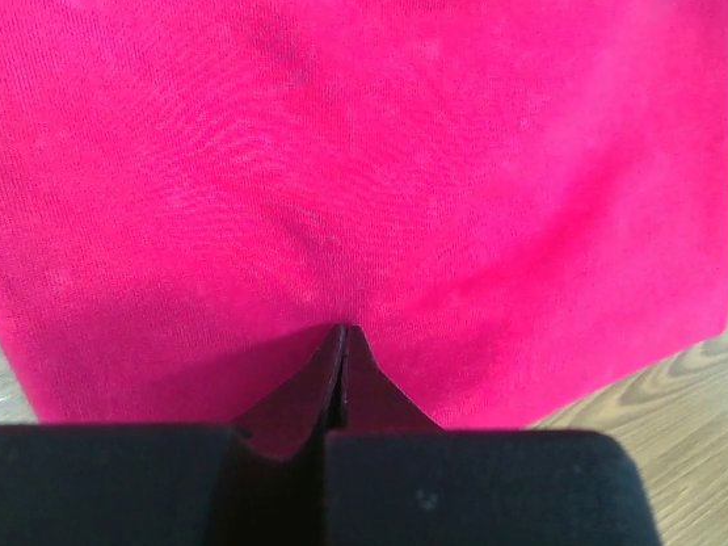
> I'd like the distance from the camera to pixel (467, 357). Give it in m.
0.166m
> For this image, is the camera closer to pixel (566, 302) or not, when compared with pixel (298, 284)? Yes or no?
no
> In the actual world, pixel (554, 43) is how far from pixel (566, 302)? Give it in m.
0.084m
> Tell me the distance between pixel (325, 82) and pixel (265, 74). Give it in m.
0.015m
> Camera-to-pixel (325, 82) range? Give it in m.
0.130m
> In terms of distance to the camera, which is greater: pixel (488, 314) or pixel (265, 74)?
pixel (488, 314)
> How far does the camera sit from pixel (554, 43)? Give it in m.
0.154m
